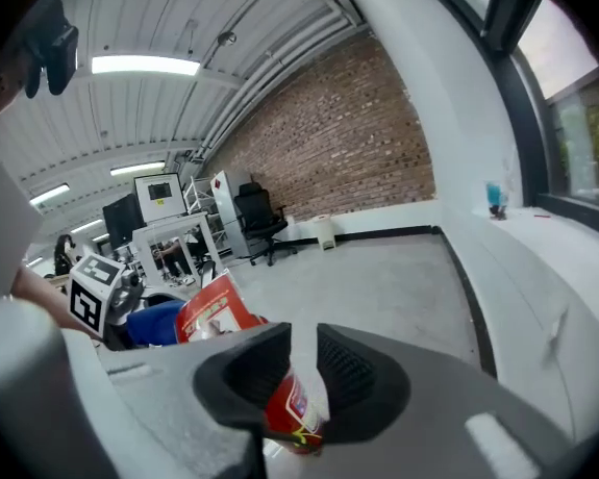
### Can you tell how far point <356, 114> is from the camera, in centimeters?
Point <356, 114> appears at a camera distance of 144.7cm.

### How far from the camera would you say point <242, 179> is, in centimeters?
The distance between the lens and point <242, 179> is 257.6cm.

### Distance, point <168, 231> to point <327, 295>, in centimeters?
Point <327, 295> lies at a distance from point <168, 231> of about 125.0cm.

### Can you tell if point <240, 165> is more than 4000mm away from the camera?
No.

